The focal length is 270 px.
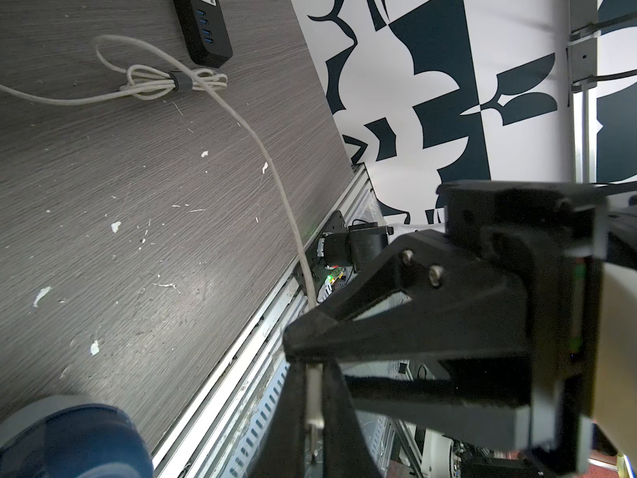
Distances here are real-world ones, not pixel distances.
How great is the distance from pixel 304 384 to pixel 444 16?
2.187ft

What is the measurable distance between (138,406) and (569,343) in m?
0.34

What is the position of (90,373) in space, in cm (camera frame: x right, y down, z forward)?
(-20.3, 11.2, 23.4)

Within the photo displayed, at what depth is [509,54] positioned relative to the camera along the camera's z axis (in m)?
0.51

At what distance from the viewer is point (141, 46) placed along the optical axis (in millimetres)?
289

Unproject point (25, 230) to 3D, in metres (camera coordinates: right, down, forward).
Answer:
(-0.236, -0.007, 0.206)

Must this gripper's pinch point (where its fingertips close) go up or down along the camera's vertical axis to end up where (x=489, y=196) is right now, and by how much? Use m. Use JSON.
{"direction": "up", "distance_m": 0.062}

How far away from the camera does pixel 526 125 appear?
563 millimetres

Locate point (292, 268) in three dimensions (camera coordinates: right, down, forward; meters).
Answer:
(-0.046, 0.048, 0.473)

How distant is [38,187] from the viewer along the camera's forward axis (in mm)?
214

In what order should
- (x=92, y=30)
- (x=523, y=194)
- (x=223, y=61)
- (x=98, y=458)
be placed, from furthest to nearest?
(x=223, y=61) → (x=92, y=30) → (x=98, y=458) → (x=523, y=194)

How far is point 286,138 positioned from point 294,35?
228mm

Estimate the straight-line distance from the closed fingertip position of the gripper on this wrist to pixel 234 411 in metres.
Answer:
0.32

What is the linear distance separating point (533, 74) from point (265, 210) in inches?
22.01

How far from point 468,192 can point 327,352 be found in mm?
84

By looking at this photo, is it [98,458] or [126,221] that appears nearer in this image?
[98,458]

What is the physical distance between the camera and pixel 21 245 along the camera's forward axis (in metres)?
0.20

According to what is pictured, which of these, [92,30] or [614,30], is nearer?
[92,30]

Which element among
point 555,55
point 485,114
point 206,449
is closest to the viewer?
point 206,449

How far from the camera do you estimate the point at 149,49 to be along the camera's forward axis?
0.30 meters

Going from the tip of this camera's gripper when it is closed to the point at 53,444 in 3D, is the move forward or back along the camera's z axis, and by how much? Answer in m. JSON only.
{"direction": "forward", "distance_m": 0.053}

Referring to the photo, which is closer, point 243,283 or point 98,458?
point 98,458

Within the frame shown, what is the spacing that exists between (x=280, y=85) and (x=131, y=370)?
465mm

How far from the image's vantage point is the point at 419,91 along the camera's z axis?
600 millimetres

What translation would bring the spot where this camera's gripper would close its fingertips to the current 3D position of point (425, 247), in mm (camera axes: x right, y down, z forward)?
(47, -44, 14)

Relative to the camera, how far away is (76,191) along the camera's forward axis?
234 mm

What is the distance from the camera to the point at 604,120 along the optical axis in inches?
19.54
